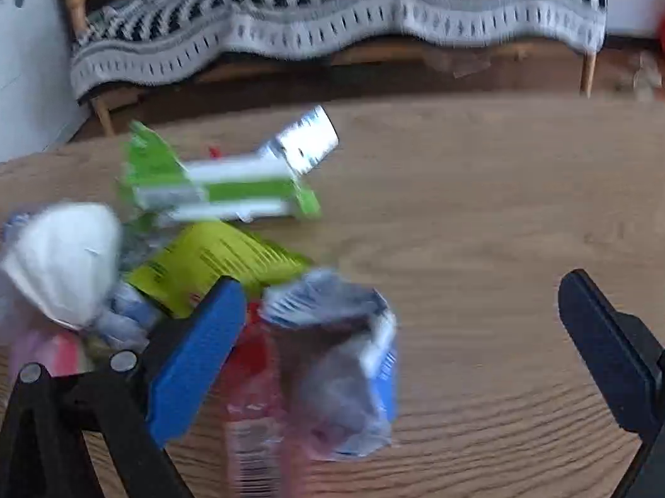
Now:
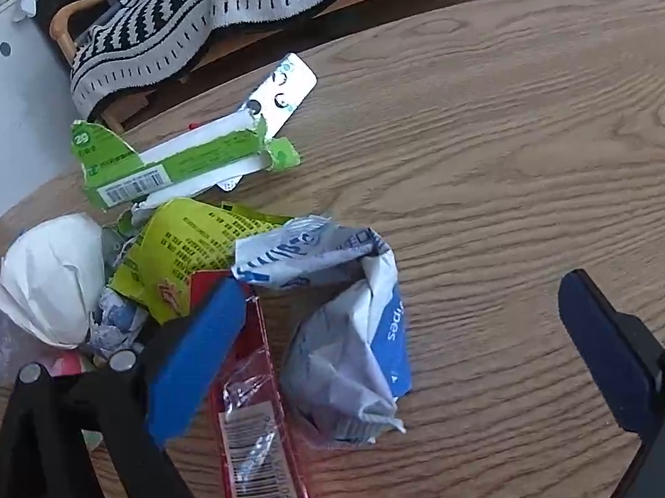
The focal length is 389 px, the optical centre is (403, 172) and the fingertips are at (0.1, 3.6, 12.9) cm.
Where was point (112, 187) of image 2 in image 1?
[152, 193]
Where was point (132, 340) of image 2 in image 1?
[145, 335]
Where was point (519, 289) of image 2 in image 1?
[496, 348]
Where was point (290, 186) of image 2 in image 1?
[306, 231]
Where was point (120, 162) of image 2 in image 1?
[168, 173]
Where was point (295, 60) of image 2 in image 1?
[320, 112]
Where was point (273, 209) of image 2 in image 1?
[291, 247]
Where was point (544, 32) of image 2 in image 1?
[543, 139]
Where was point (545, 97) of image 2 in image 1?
[535, 197]
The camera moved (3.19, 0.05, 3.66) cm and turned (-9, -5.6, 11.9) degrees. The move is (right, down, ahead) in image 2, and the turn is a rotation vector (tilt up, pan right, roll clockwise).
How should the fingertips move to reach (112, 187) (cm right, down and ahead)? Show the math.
Match in image 1: (152, 193)
Lens distortion: too large to triangulate
Estimated depth ≈ 15.9 cm
Right of the camera ≈ -15.1 cm
Down from the camera ≈ 0.8 cm
Offset = (right, down, depth) − fingertips = (-15.1, 0.8, 15.9) − (0.1, 3.6, 12.9) = (-15.2, -2.8, 3.0) cm
Would closing now pinch that exact spot? no
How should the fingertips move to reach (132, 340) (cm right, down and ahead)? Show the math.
Match in image 1: (145, 335)
Lens distortion: too large to triangulate
Estimated depth ≈ 13.7 cm
Right of the camera ≈ -12.8 cm
Down from the camera ≈ 8.0 cm
Offset = (right, down, depth) − fingertips = (-12.8, 8.0, 13.7) − (0.1, 3.6, 12.9) = (-12.9, 4.4, 0.8) cm
Would closing now pinch that exact spot? no
